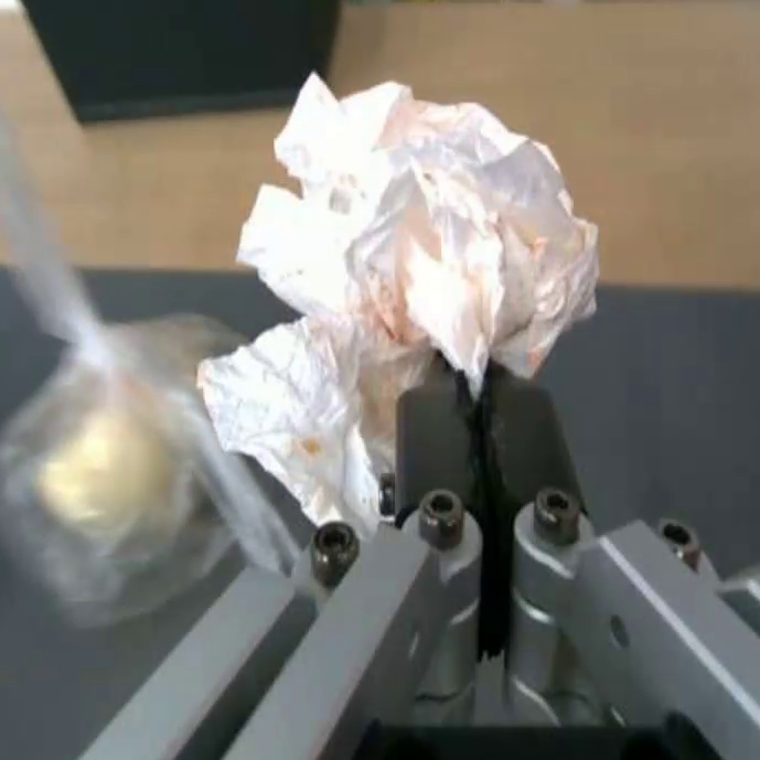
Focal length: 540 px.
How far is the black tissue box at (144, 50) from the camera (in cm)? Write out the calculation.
True size: about 20.0 cm
Edges: (44, 50), (330, 50)
Size in the image = 330 - 44 = 286 px
Distance = focal length * true size / size in the image = 540 * 20.0 / 286 = 37.8 cm
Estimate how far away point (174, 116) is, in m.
0.43
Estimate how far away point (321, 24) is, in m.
0.40
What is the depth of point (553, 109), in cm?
40.9
